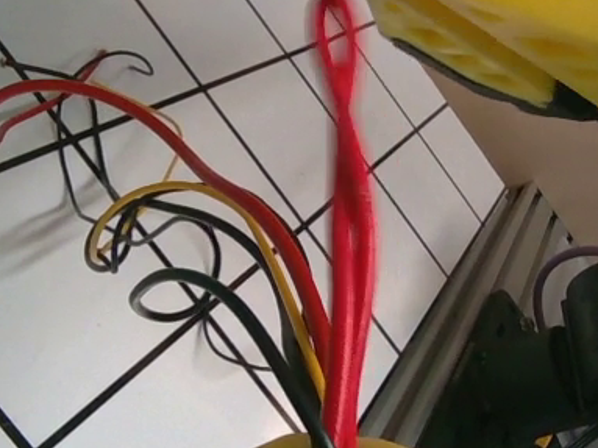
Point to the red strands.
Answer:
[345,258]

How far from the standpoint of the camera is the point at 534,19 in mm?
87

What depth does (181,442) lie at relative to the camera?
10.01 inches

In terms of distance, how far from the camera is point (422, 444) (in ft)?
1.132

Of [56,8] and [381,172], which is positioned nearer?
[56,8]

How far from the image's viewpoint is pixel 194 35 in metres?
0.383

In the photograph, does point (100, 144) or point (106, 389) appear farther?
point (100, 144)

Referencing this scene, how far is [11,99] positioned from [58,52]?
4.2 centimetres

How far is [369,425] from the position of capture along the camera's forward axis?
12.83 inches

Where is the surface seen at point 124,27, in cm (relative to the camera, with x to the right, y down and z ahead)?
(-9.6, -10.8, 34.6)

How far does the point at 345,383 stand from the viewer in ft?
0.250

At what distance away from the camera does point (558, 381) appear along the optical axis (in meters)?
0.345

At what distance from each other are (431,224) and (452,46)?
36.6 cm

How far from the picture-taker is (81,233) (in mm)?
269

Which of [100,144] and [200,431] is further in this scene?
[100,144]

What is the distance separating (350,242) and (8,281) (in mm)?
197

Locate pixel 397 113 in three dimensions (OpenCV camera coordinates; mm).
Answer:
(82, -92, 517)

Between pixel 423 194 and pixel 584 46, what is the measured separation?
0.403 metres
